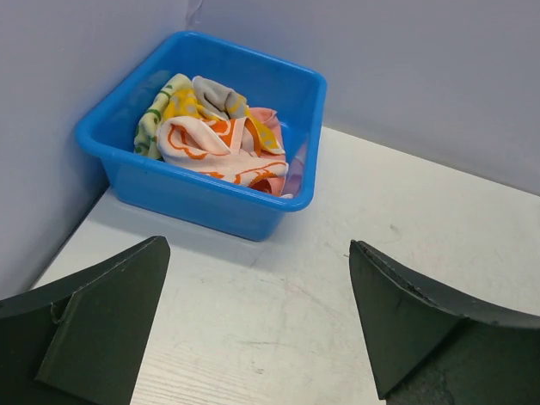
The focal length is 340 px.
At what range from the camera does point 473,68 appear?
0.682 m

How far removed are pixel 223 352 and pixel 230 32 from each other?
2.112 feet

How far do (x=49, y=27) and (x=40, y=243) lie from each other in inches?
10.52

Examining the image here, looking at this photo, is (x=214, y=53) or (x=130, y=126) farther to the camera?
(x=214, y=53)

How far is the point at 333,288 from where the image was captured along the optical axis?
0.489 meters

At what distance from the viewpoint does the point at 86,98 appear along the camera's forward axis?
0.463 m

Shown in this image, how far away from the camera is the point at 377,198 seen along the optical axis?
0.644 meters

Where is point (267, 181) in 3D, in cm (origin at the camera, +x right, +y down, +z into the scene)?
(-0.3, -2.9, 48.0)

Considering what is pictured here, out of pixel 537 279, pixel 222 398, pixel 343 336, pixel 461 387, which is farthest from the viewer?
pixel 537 279

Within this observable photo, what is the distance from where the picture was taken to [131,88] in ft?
1.669

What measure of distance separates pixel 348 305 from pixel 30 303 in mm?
449

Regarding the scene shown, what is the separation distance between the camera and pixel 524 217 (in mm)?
715

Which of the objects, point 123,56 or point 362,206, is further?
point 362,206

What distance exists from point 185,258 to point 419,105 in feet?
2.013

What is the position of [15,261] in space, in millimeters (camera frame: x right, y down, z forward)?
(-313, 73, 408)

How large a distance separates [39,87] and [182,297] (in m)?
0.294

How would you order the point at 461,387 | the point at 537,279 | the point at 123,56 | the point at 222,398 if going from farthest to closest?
the point at 537,279 → the point at 123,56 → the point at 222,398 → the point at 461,387

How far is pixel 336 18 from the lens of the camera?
67.0cm

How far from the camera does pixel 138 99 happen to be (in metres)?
0.538

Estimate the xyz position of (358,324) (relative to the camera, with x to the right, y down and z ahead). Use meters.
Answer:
(0.122, 0.167, 0.459)

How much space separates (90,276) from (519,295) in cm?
68.1

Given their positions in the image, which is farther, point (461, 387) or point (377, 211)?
point (377, 211)

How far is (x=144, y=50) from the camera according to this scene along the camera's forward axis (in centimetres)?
59.1
